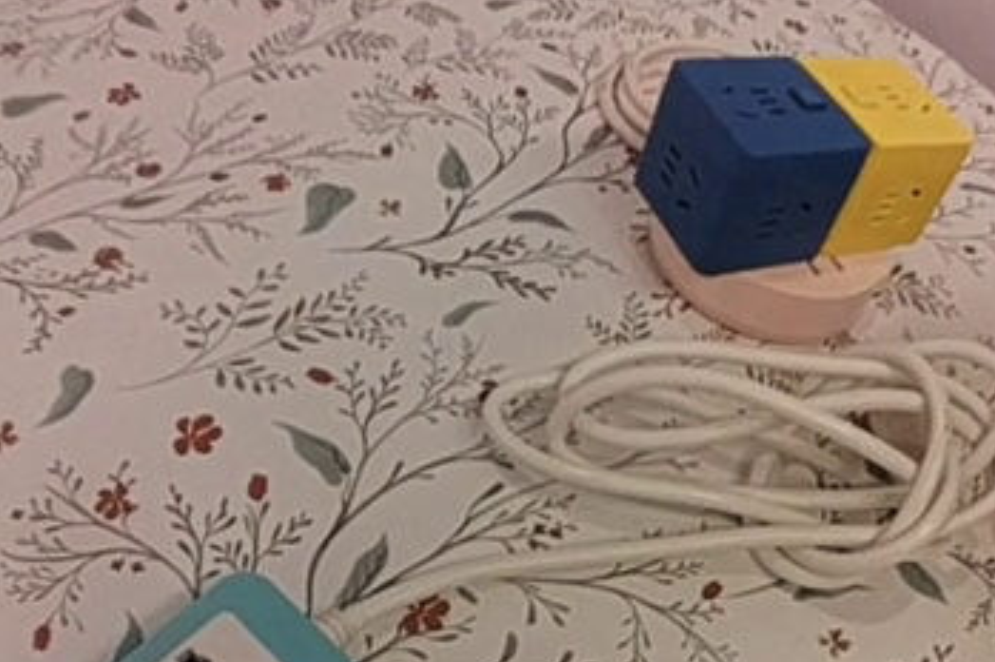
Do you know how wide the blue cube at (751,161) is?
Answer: 83 millimetres
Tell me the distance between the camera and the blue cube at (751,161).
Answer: 311 millimetres
